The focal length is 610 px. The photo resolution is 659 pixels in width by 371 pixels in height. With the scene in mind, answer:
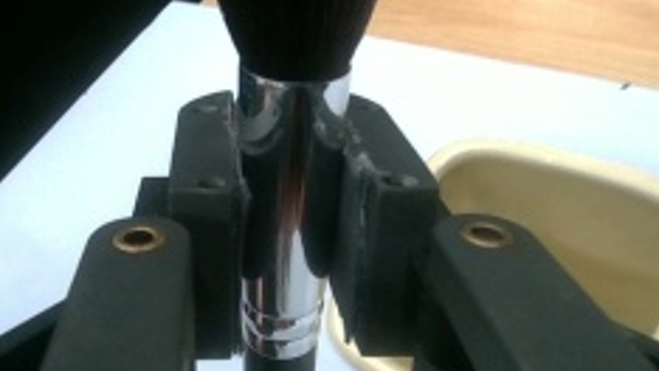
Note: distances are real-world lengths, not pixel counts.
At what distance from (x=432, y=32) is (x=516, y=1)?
0.055m

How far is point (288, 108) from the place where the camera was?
87 millimetres

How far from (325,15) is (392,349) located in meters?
0.048

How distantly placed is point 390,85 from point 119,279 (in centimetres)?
33.2

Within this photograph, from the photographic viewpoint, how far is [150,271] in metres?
0.068

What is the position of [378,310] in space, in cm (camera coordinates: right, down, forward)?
(0.6, 1.7, 8.8)

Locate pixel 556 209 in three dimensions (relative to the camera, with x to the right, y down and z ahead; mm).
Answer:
(67, 7, 198)

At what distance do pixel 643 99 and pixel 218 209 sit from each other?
289mm

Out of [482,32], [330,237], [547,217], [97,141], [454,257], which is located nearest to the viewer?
[454,257]

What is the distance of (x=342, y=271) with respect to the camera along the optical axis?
9.5 cm

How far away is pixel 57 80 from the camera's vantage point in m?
0.845

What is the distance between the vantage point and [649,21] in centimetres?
36.8

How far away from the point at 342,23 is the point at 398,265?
3.3 centimetres

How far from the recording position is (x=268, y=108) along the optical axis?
8.7cm

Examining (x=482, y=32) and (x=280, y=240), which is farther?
(x=482, y=32)

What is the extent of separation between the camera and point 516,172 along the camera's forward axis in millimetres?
194

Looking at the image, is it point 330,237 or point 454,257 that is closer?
point 454,257

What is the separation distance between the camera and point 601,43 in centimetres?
37.0

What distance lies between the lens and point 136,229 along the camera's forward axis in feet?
0.246

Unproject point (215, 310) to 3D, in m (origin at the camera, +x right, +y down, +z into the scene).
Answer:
(-0.016, 0.017, 0.084)

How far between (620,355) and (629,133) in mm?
270

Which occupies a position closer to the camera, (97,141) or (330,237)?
(330,237)

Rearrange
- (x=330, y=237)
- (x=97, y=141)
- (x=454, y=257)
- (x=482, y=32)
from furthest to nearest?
(x=97, y=141) → (x=482, y=32) → (x=330, y=237) → (x=454, y=257)
